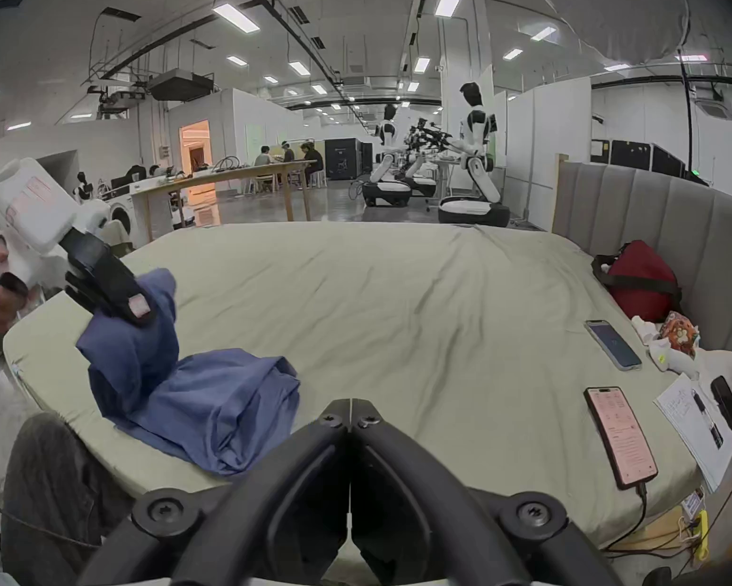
Which is further off, point column 498, row 371 or point column 517, row 110? Answer: Point column 517, row 110.
Less than 190 millimetres between the lens and point column 387, row 325? Answer: No.
point column 347, row 301 or point column 545, row 138 nearer to camera Answer: Point column 347, row 301.
How far do you reckon point column 459, row 448 is from point column 545, row 138? Answer: 3341 millimetres.
Is distance camera to point column 324, row 374 smaller than 190 millimetres? Answer: No.
